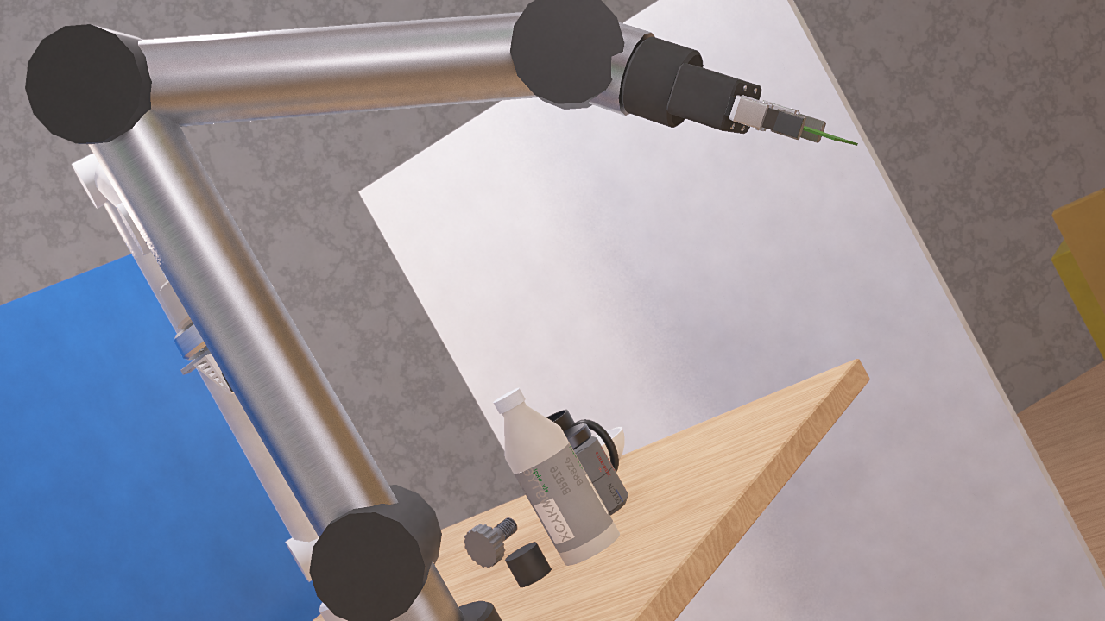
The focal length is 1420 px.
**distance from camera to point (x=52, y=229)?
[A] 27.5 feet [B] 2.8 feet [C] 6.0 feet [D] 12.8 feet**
[D]

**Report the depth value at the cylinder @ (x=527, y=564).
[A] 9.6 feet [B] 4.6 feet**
[B]

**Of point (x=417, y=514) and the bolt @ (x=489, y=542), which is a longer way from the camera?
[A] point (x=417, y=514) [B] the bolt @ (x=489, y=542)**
[B]

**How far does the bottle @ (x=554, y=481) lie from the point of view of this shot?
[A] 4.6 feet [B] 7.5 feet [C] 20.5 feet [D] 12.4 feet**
[A]

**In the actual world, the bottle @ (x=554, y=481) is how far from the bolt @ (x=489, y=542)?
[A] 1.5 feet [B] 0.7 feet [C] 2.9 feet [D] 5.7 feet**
[B]

